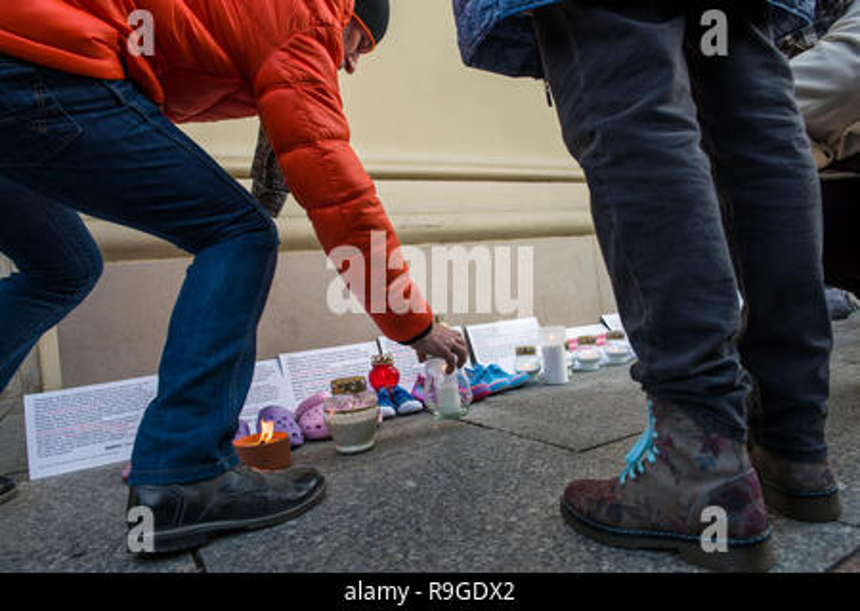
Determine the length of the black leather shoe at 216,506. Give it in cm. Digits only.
27.0
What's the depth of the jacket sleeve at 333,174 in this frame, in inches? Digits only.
35.9
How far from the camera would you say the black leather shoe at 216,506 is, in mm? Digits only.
883
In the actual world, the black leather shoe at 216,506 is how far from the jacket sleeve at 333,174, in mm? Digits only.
479
